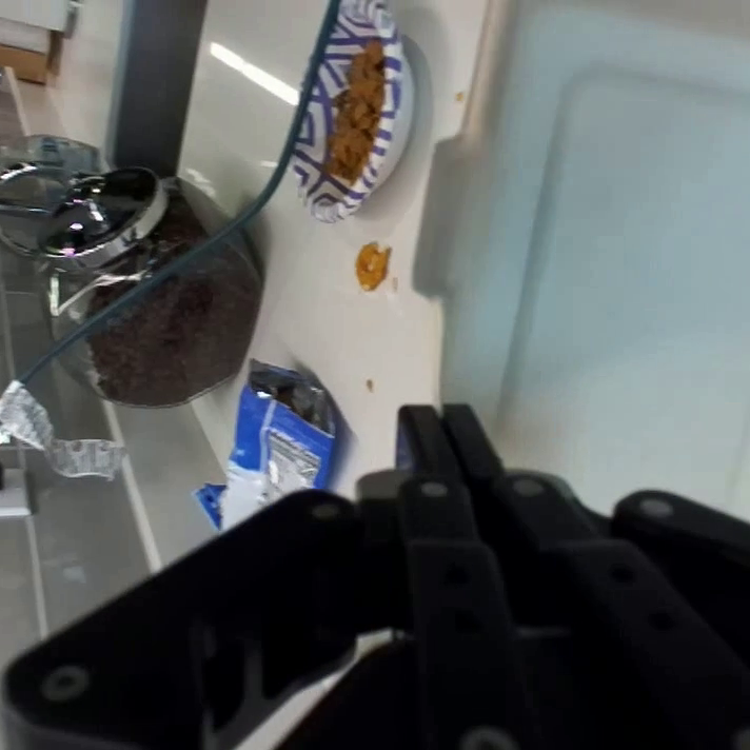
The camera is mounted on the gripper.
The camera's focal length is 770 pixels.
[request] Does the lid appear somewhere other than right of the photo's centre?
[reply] yes
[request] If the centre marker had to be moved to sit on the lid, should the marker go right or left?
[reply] left
